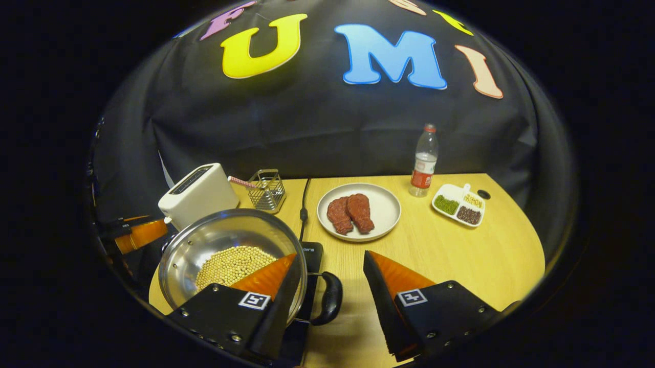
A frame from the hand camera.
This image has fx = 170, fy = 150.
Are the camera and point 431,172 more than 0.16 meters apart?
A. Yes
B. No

A

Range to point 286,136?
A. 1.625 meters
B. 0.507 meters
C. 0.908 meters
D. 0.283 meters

B

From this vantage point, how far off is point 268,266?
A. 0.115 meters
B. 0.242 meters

A

